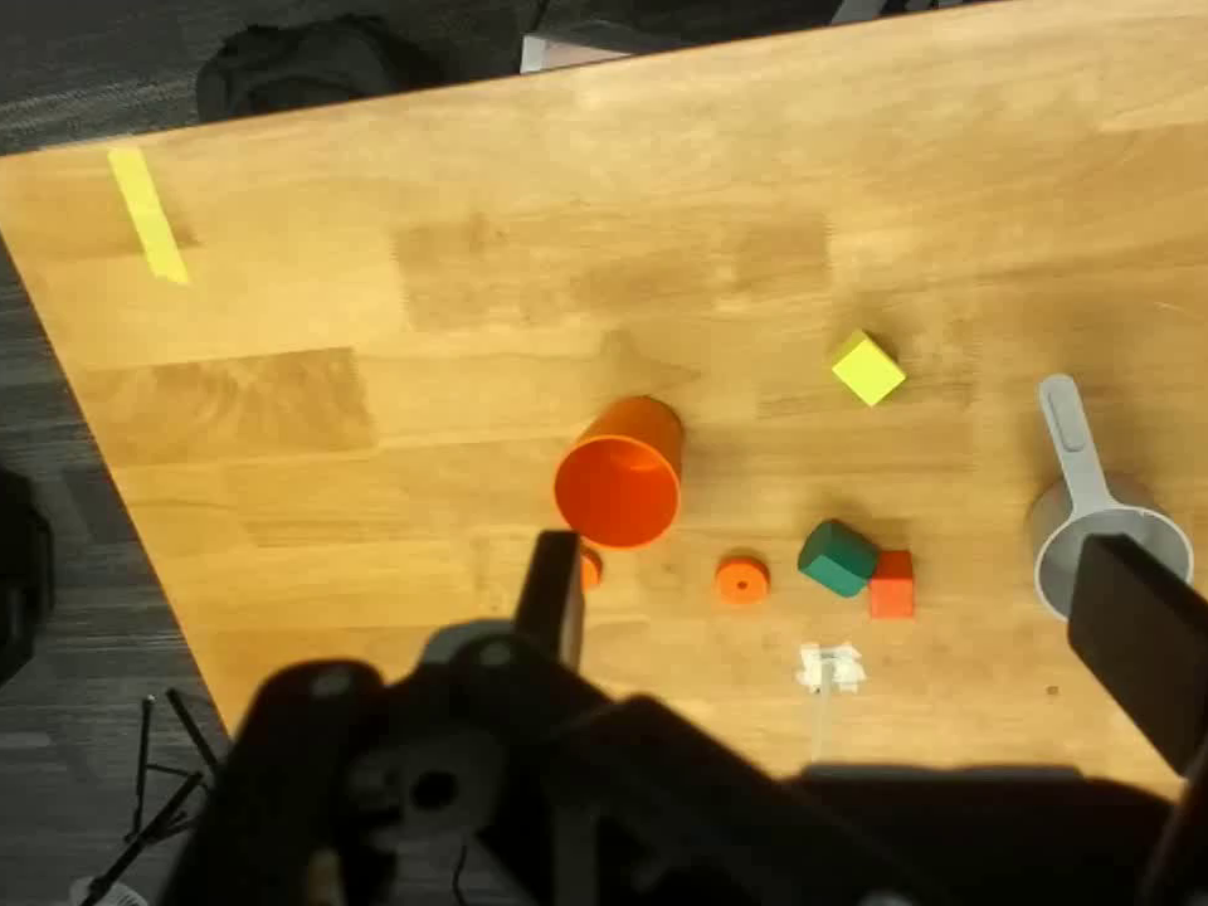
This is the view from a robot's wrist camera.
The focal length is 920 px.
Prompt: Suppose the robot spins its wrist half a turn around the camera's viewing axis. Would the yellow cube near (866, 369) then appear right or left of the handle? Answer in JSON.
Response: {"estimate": "right"}

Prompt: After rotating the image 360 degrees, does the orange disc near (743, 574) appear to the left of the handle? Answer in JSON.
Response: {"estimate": "yes"}

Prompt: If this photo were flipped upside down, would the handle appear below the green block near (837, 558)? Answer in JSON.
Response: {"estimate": "yes"}

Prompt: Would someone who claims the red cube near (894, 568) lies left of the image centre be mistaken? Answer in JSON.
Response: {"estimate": "yes"}

